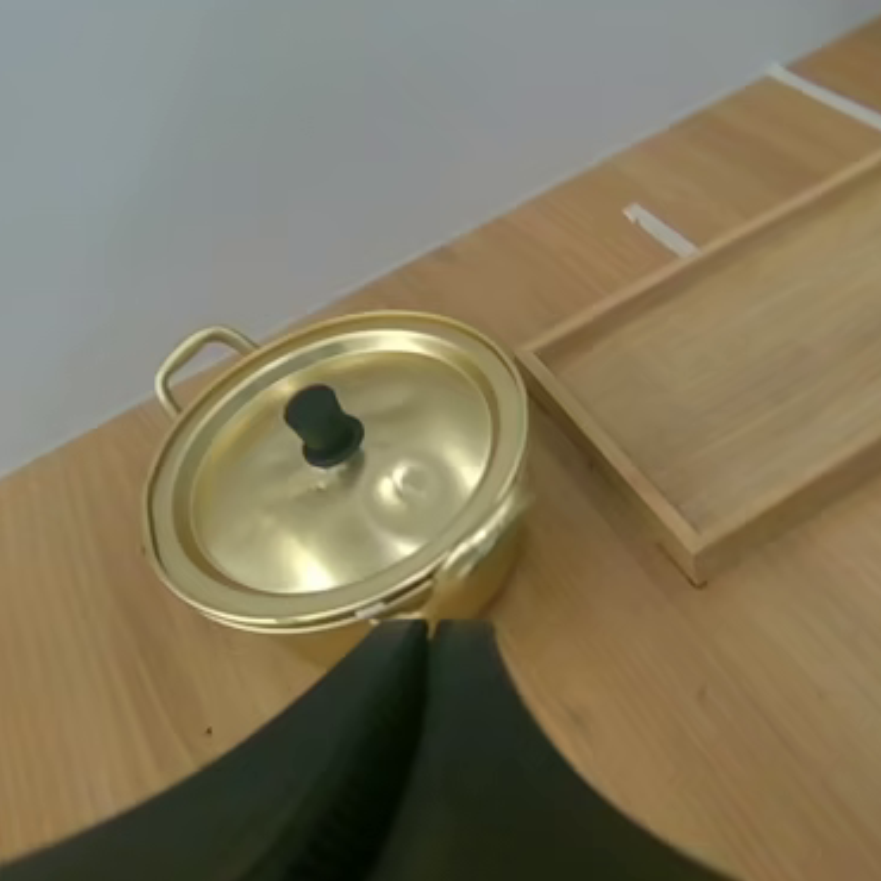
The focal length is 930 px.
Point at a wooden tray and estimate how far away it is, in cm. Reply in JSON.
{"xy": [767, 370], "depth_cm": 45.5}
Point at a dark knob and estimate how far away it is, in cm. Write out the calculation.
Location: (334, 434)
Edge pixels: (294, 395), (348, 458)
Size in pixels = sqrt((348 - 294)**2 + (458 - 395)**2) = 83 px
Physical size ~ 3.4 cm
Distance = focal length * physical size / size in pixels = 930 * 3.4 / 83 = 38.1 cm
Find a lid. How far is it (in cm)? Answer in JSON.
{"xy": [313, 489], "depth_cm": 37.5}
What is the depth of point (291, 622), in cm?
33.7
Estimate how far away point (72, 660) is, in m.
0.441
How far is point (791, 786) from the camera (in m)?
0.331
